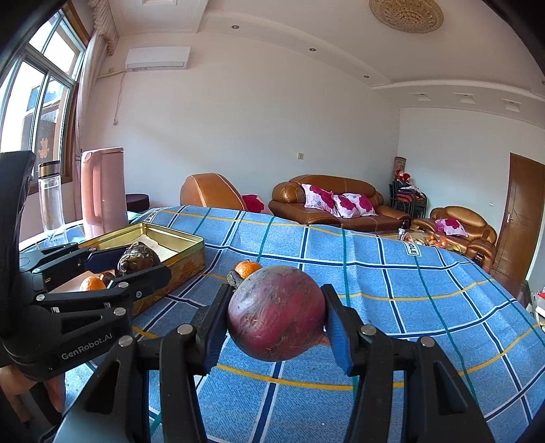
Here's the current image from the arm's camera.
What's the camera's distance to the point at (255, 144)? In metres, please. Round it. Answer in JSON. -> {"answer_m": 2.6}
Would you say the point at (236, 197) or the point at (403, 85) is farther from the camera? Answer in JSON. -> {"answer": "point at (403, 85)"}
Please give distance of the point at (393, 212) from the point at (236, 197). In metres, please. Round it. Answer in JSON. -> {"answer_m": 2.7}
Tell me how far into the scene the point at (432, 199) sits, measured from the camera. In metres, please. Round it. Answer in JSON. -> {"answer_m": 3.2}
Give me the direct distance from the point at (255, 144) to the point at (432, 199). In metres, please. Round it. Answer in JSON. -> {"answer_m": 3.4}
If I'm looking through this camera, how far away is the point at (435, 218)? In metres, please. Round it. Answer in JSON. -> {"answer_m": 2.8}
